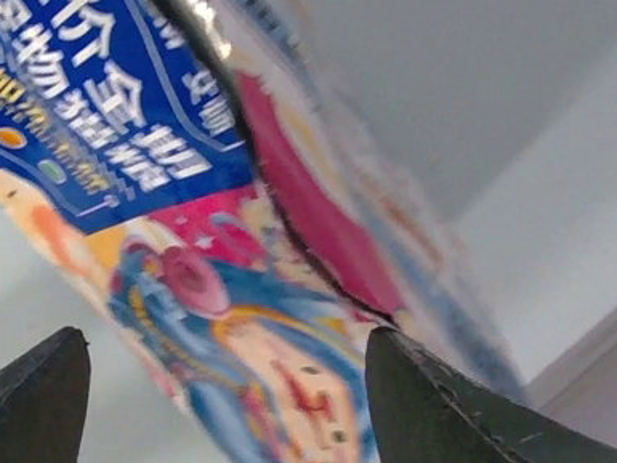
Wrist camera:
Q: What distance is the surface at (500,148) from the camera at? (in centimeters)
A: ~51.9 centimeters.
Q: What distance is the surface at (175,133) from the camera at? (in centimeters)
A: ~18.6 centimeters.
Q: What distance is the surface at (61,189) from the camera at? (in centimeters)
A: ~26.1 centimeters.
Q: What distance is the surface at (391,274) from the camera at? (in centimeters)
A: ~19.8 centimeters.
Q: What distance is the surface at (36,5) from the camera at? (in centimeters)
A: ~18.8 centimeters.
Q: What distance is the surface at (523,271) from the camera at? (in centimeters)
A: ~54.3 centimeters.
